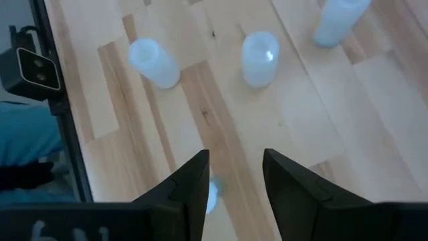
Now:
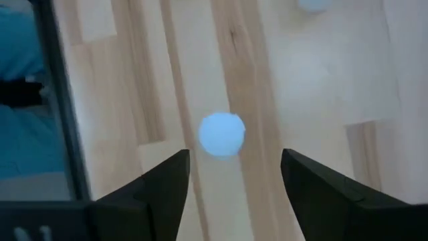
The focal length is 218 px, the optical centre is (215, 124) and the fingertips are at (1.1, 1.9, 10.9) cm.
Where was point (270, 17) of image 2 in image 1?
[230, 96]
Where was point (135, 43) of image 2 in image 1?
[133, 132]
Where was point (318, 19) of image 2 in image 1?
[266, 92]
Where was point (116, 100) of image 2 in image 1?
[124, 179]
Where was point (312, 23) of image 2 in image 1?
[263, 95]
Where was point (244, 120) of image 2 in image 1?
[222, 181]
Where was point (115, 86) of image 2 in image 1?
[122, 168]
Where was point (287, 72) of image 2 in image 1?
[251, 133]
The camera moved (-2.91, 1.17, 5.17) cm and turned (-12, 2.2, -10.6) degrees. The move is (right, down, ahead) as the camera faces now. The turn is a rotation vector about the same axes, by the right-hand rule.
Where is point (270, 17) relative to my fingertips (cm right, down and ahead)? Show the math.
Same point in image 1: (230, 96)
Lens distortion: small
Without the rotation = (230, 96) rotated by (12, -2.2, 10.6) degrees = (232, 51)
Disparity in x = 232 − 270 = -38 px
Pixels from centre = 232 − 215 = 17 px
Depth = (focal length × move right − pixels from centre × move ahead) / disparity = (218 × (-2.91) − 17 × 5.17) / (-38) = (-634.38 − 87.89) / (-38) = -722.27 / (-38) = 19.0 cm
Right of the camera = (x − centre x) × depth / focal length = (270 − 215) × 19.0 / 218 = 4.8 cm
Down from the camera = (y − centre y) × depth / focal length = (17 − 124) × 19.0 / 218 = -9.3 cm
From the fingertips = (right, down, depth) − fingertips = (4.8, -9.3, 19.0) − (1.1, 1.9, 10.9) = (3.7, -11.2, 8.1) cm
Between the fingers? no
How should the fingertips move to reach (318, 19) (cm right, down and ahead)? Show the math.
Same point in image 1: (266, 92)
Lens distortion: small
Without the rotation = (266, 92) rotated by (12, -2.2, 10.6) degrees = (269, 54)
Disparity in x = 269 − 318 = -49 px
Pixels from centre = 269 − 215 = 54 px
Depth = (focal length × move right − pixels from centre × move ahead) / disparity = (218 × (-2.91) − 54 × 5.17) / (-49) = (-634.38 − 279.18) / (-49) = -913.56 / (-49) = 18.6 cm
Right of the camera = (x − centre x) × depth / focal length = (318 − 215) × 18.6 / 218 = 8.8 cm
Down from the camera = (y − centre y) × depth / focal length = (19 − 124) × 18.6 / 218 = -9.0 cm
From the fingertips = (right, down, depth) − fingertips = (8.8, -9.0, 18.6) − (1.1, 1.9, 10.9) = (7.7, -10.9, 7.7) cm
Between the fingers? no
